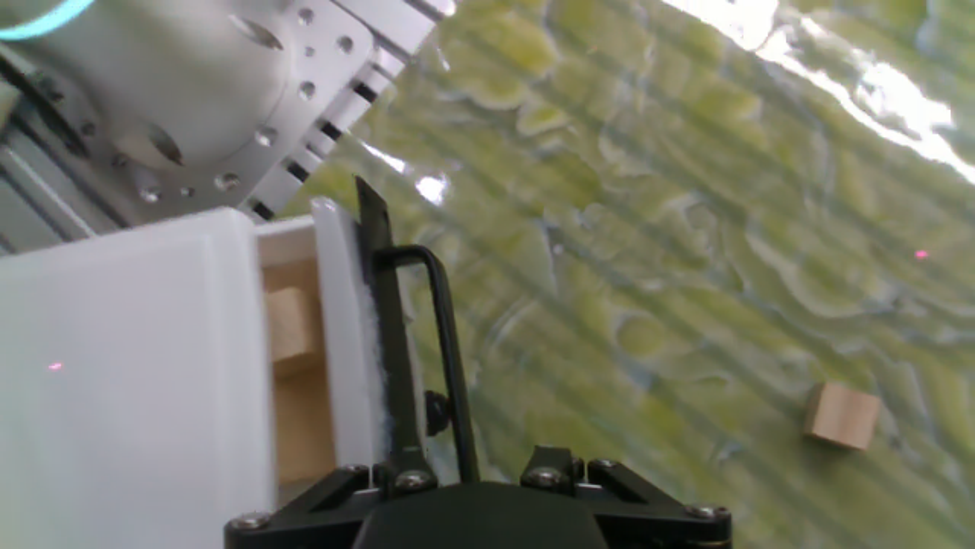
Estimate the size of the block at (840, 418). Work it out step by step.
Actual size ≈ 3.1 cm
Edge pixels: (833, 443), (850, 389)
Size in pixels = √((850 - 833)² + (443 - 389)²) = 57 px
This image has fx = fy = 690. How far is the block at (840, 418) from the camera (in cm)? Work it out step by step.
Distance = focal length × actual size / size in pixels = 690 × 3.1 / 57 = 37.5 cm
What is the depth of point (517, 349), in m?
0.46
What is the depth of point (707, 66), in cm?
47.6
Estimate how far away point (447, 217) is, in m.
0.49
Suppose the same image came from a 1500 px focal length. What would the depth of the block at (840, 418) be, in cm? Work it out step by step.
Distance = focal length × actual size / size in pixels = 1500 × 3.1 / 57 = 81.6 cm
